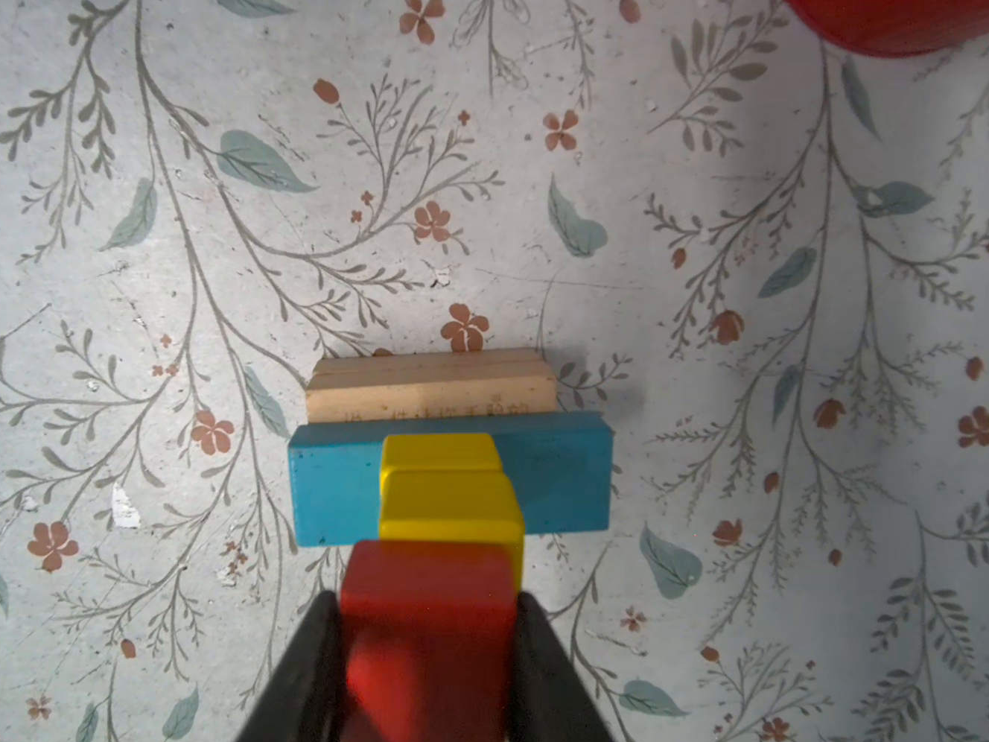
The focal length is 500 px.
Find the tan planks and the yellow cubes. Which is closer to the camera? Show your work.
Tan planks: pixel (428, 381), depth ~ 15.0 cm
Yellow cubes: pixel (447, 510), depth ~ 10.2 cm
Depths: 10.2 < 15.0
Answer: yellow cubes
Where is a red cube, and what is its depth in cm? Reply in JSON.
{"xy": [428, 664], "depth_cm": 8.3}
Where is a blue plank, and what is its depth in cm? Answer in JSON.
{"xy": [335, 488], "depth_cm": 13.8}
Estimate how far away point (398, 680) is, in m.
0.08
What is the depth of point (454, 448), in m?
0.13
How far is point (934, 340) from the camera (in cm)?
18.3
